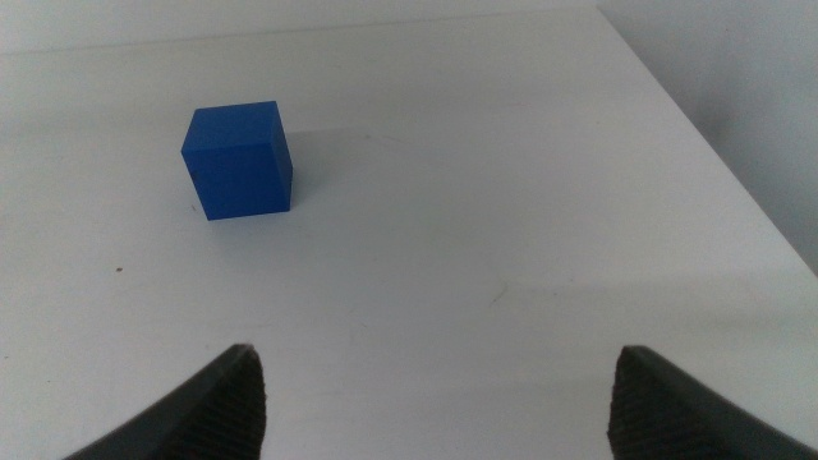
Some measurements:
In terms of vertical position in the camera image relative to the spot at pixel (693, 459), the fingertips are further up.
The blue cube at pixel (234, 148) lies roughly 26cm from the fingertips.
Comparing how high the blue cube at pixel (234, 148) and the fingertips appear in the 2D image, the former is higher.
